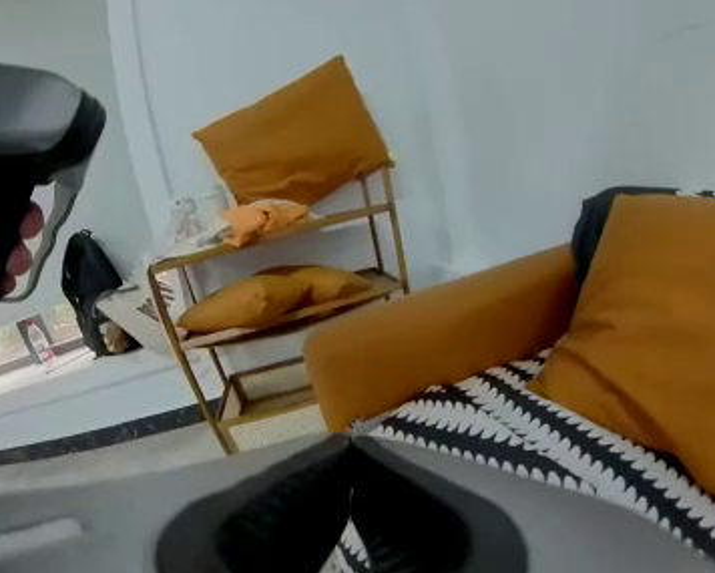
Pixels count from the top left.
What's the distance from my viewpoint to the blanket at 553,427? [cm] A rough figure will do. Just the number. 35
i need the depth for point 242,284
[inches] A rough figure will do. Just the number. 29
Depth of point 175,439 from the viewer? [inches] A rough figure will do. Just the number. 39
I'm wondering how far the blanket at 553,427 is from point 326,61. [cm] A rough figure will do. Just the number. 118
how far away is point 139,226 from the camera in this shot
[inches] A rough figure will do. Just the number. 39
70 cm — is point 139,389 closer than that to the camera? no
